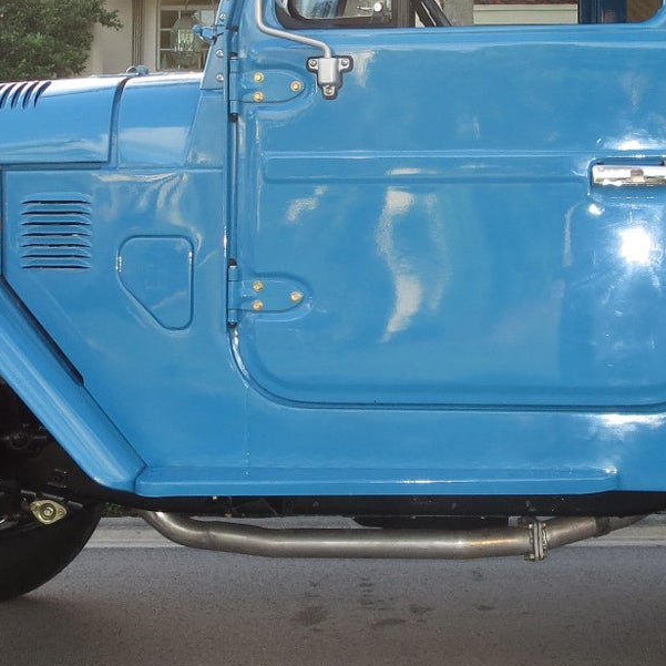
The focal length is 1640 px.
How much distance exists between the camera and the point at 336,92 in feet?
12.8

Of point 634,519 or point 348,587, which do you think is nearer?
point 634,519

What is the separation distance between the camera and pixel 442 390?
12.9 ft

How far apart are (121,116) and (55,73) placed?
17661 mm

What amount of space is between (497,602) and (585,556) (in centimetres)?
82

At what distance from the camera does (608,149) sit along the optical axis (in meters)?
3.86

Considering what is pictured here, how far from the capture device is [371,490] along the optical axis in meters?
3.98

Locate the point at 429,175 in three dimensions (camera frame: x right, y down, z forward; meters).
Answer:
(0.23, -0.38, 3.91)

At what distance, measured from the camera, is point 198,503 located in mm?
4189

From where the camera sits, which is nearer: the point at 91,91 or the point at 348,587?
the point at 91,91

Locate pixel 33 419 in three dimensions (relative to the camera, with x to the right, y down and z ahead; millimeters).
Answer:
(-805, 229, 4459)

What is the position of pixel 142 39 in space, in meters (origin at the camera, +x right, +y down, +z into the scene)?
(-3.12, -4.80, 26.56)

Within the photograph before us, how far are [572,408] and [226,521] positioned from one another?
3.10ft

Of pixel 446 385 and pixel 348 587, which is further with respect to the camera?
pixel 348 587

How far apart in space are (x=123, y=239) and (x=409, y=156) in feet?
2.41

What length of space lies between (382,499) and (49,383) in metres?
0.85

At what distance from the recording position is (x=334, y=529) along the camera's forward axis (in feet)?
13.6

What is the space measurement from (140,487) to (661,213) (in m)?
1.41

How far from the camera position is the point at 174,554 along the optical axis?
6491 mm

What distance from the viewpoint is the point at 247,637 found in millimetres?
5249

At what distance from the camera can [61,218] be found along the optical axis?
13.3 feet
